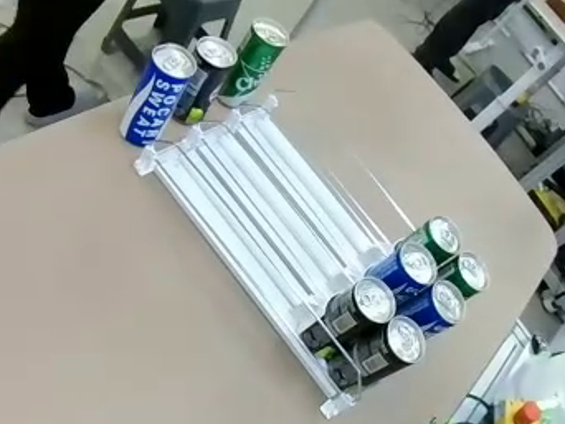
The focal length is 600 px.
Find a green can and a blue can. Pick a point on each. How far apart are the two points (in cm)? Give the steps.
Green can: at (440, 236), depth: about 66.1 cm
Blue can: at (407, 269), depth: about 62.0 cm
Gap across the image: about 6.8 cm
Depth gap = 66.1 - 62.0 = 4.1 cm
Straight-line distance = sqrt(gap across the image^2 + depth gap^2) = sqrt(6.8^2 + 4.1^2) = 7.9 cm
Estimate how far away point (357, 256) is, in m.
0.782
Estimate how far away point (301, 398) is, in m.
0.664
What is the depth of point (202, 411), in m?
0.609
